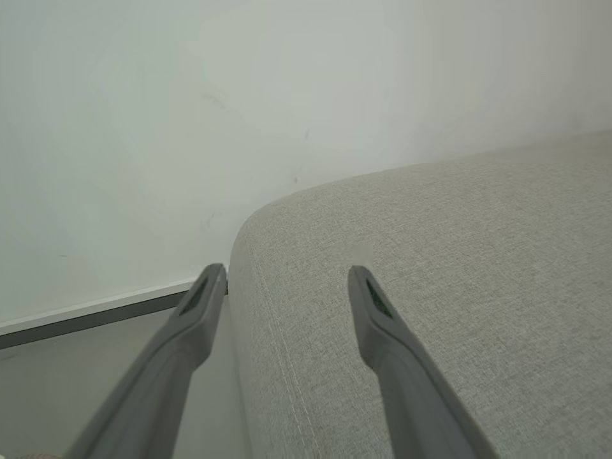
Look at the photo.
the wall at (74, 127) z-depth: 19.2in
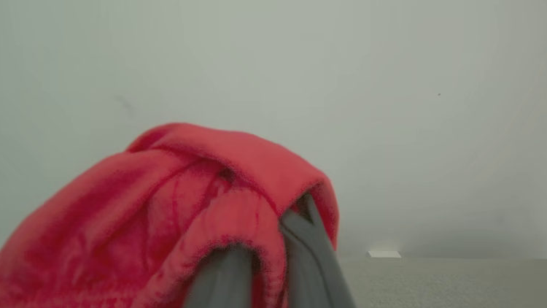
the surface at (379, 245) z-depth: 29.6in
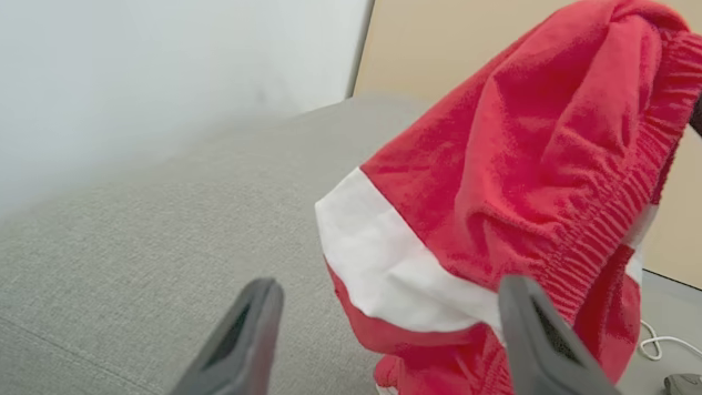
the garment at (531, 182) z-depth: 6.9in
